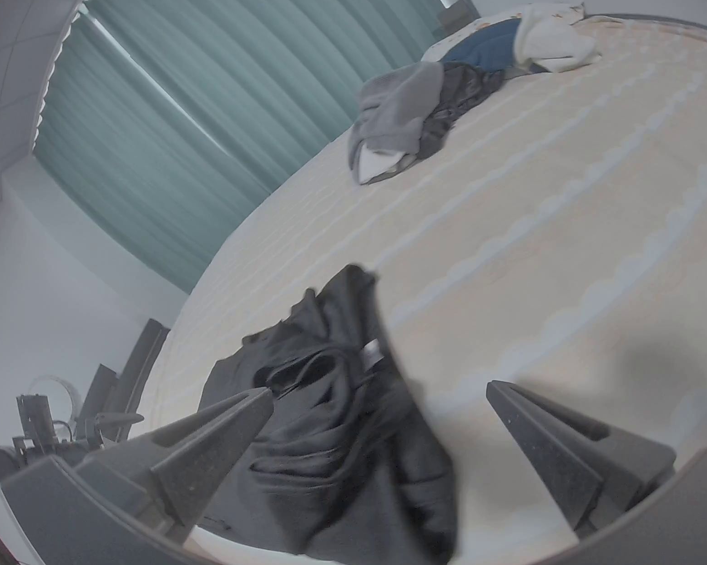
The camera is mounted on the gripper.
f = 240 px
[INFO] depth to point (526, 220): 6 inches.
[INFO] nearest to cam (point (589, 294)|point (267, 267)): Point (589, 294).
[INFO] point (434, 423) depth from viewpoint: 5 inches.
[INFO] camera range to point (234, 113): 49 inches.
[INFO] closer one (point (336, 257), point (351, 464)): Point (351, 464).
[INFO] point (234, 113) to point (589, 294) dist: 72 inches.
